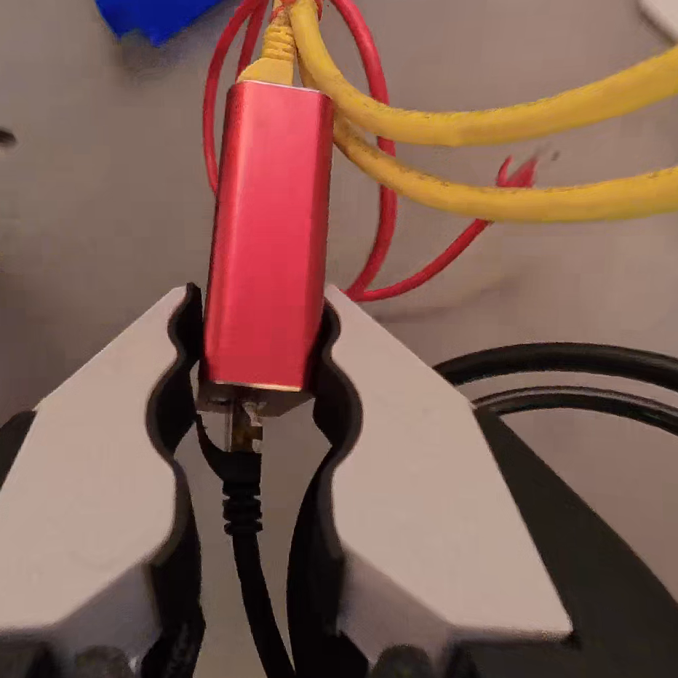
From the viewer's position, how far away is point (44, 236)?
427 millimetres

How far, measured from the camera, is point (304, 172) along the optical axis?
0.119 m

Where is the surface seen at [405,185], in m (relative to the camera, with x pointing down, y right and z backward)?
(-0.032, 0.013, -0.128)

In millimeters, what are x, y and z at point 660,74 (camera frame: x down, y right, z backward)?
(-39, 47, -96)

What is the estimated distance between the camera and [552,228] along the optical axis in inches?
12.02

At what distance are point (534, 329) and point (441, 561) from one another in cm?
23.2

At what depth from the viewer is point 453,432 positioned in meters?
0.092

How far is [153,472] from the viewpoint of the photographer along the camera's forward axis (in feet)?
0.256

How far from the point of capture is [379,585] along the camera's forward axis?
2.71 inches

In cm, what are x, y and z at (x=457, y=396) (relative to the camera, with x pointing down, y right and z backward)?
(1.0, 1.9, -10.0)

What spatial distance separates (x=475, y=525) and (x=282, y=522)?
22.4 centimetres

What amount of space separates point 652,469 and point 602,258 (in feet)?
0.320

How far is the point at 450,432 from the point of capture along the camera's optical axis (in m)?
0.092

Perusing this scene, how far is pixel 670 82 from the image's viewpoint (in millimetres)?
96

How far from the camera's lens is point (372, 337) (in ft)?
0.370
